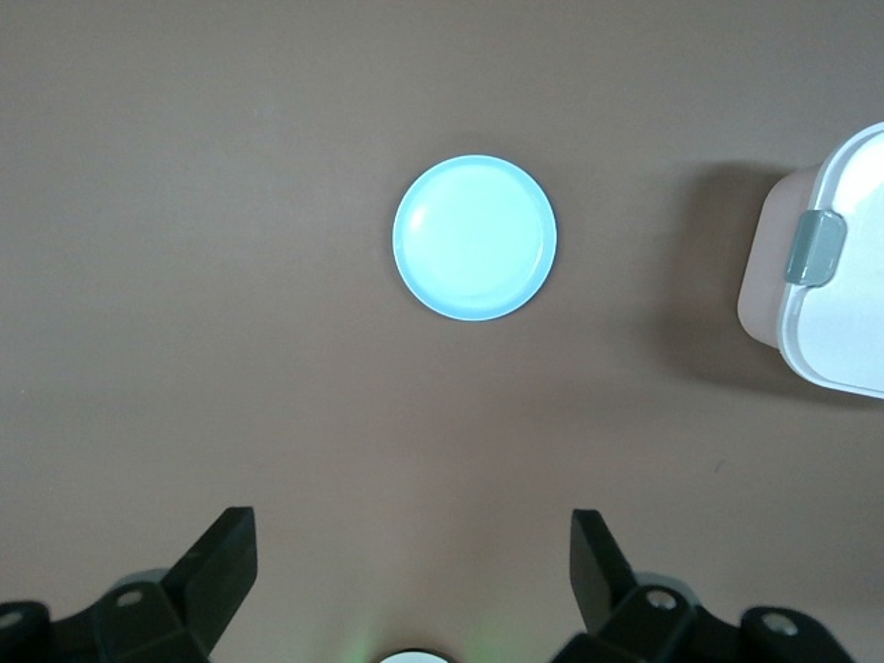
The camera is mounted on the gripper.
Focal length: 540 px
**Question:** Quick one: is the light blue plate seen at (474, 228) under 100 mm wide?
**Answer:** No.

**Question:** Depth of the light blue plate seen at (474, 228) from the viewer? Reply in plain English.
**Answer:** Roughly 617 mm from the viewpoint.

